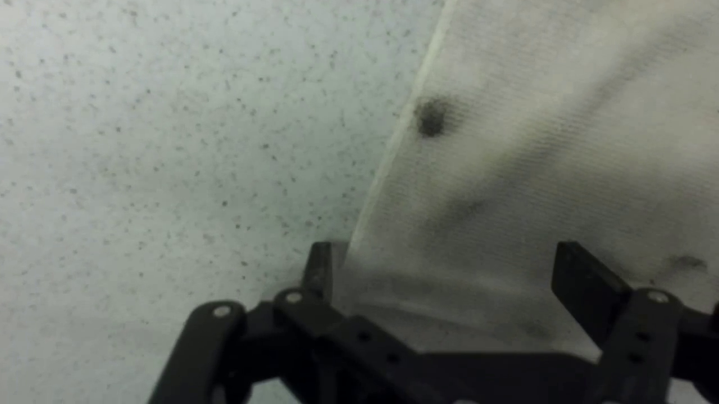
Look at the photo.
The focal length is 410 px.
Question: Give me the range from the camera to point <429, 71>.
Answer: I'd estimate 14.2 centimetres.

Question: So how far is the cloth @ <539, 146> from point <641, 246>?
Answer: Best guess: 6.5 centimetres.

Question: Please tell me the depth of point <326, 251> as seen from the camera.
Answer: That's 14.6 centimetres.

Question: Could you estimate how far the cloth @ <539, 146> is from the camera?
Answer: 15.2 centimetres or so.

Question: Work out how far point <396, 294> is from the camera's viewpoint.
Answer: It's 18.2 centimetres away.

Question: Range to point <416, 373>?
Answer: It's about 7.9 centimetres away.

